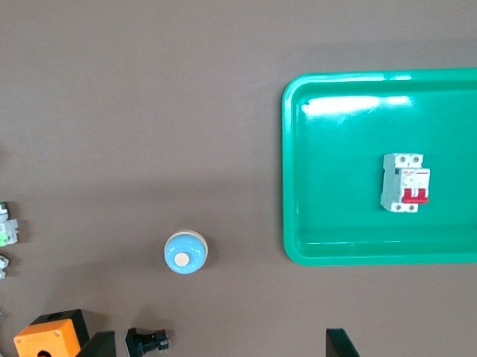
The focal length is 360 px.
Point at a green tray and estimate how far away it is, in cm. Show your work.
Location: (334, 168)
Edges: (407, 70), (411, 263)
Size in pixels = √((411 - 407)² + (263 - 70)²) = 193 px
True size ≈ 26.6 cm
Distance from the camera = focal length × true size / size in pixels = 360 × 26.6 / 193 = 49.6 cm
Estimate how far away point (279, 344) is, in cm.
57.2
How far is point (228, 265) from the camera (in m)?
0.546
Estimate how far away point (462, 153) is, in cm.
50.3
